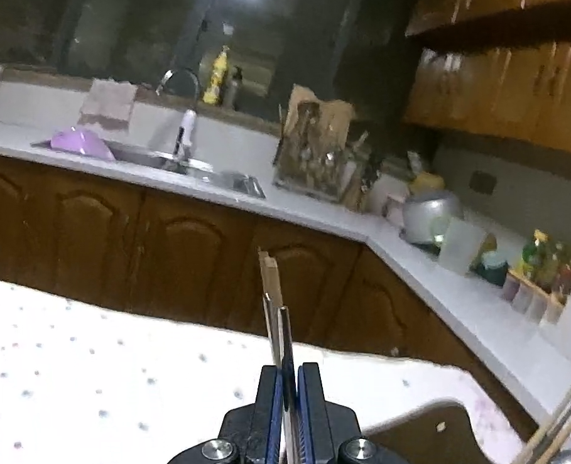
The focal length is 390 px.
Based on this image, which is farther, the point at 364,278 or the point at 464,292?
the point at 364,278

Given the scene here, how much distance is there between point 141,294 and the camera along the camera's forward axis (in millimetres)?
1182

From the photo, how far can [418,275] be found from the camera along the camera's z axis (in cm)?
94.1

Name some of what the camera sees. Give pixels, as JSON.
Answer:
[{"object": "flat utensil", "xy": [281, 329]}]

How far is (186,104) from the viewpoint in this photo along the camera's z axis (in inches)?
60.96

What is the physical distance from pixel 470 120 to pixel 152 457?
1397mm

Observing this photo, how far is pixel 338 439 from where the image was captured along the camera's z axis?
0.084 meters

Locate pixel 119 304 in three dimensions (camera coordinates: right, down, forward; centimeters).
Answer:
(-54.8, 22.9, 117.8)

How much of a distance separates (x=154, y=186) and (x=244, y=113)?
67.4cm

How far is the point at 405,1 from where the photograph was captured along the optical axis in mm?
1715

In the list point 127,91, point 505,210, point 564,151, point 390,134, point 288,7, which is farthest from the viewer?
point 390,134

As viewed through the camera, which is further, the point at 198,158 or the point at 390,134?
the point at 390,134

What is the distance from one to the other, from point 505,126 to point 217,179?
100.5cm

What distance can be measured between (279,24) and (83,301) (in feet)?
4.831

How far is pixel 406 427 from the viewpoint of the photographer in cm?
16.5

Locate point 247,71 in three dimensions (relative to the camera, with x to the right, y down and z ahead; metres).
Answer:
(-0.172, -0.752, 1.695)

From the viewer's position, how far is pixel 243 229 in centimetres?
118.5

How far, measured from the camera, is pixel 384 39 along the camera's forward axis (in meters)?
1.753
